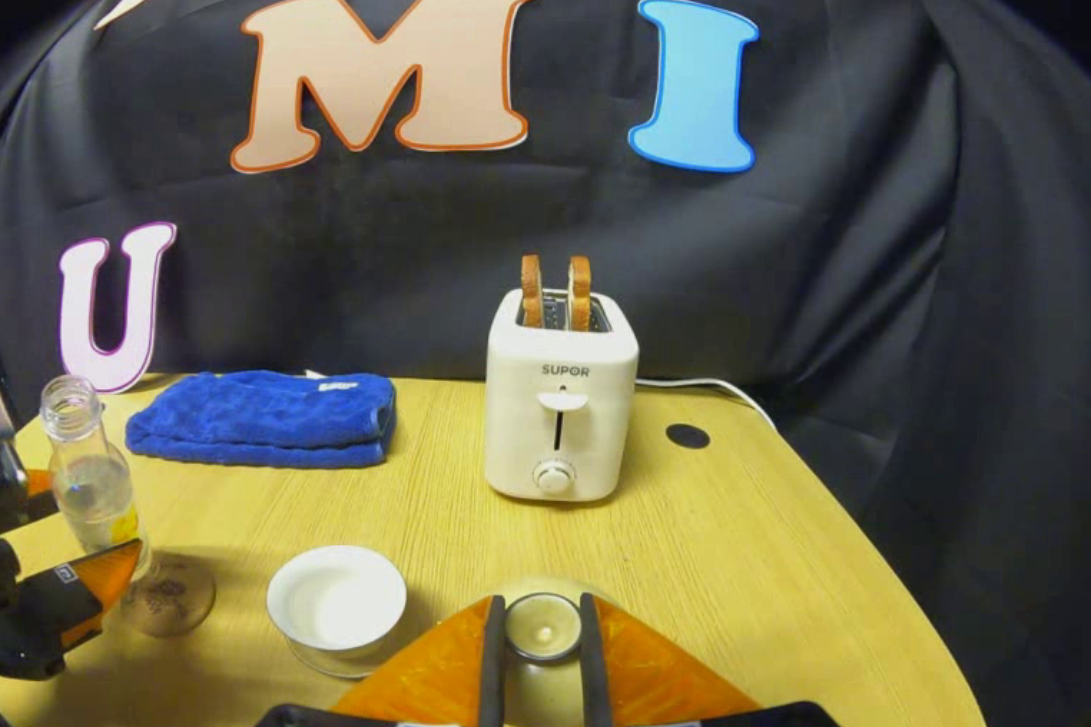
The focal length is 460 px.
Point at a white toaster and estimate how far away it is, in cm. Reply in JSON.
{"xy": [560, 372], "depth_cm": 34.9}
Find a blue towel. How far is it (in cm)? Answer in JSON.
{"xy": [274, 420], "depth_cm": 45.8}
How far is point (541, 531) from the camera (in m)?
0.385
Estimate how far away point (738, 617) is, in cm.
29.4
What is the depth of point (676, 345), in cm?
59.4
